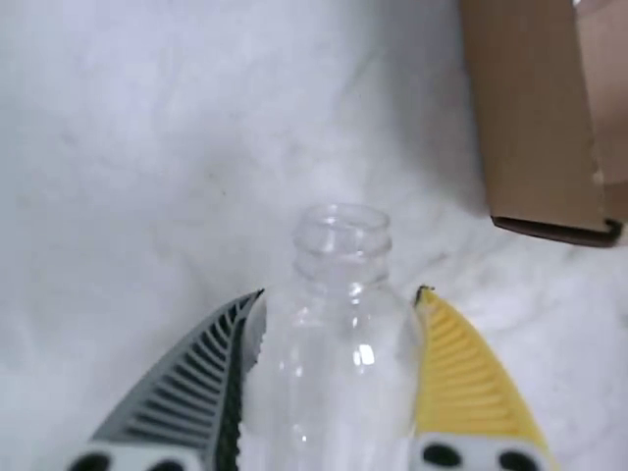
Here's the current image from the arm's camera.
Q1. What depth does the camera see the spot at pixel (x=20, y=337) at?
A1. 0.14 metres from the camera.

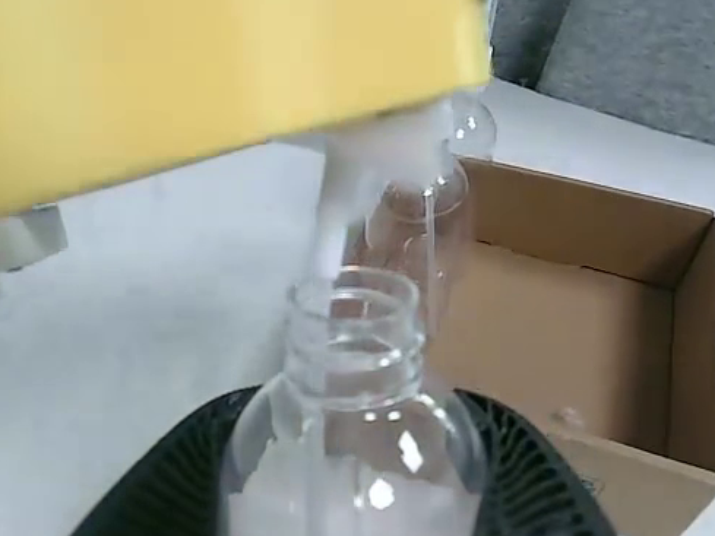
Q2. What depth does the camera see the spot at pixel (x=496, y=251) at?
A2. 0.38 metres from the camera.

